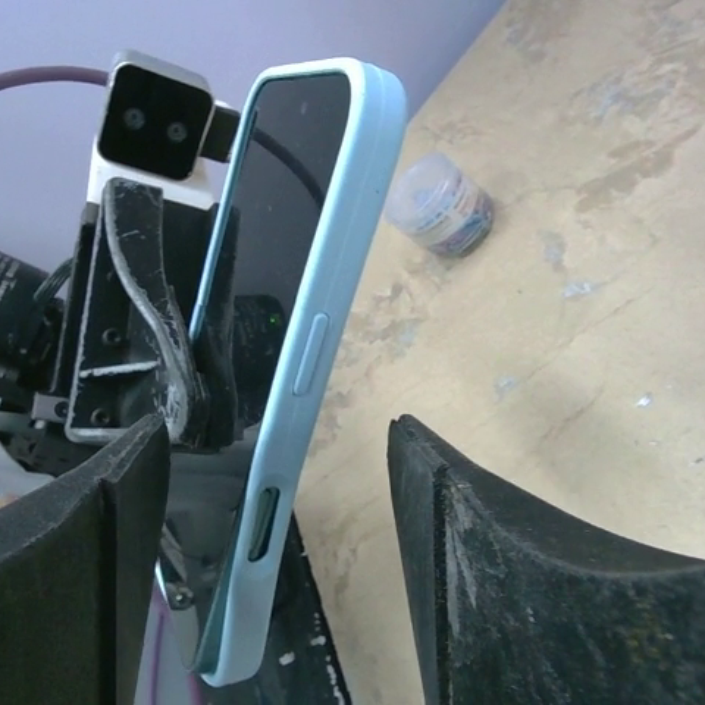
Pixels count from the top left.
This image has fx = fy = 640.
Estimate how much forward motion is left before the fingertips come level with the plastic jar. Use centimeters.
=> The axial distance from the jaws to the plastic jar is 27.0 cm.
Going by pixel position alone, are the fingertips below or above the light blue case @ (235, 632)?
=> In the image, the fingertips are above the light blue case @ (235, 632).
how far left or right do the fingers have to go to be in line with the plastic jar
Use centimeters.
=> The arm's lateral step to align the jaws with the plastic jar is 10.6 cm to the right.
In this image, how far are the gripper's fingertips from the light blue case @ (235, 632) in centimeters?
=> The straight-line distance between the gripper tips and the light blue case is 4.6 cm.
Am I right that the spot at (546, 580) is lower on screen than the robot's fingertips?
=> Yes.
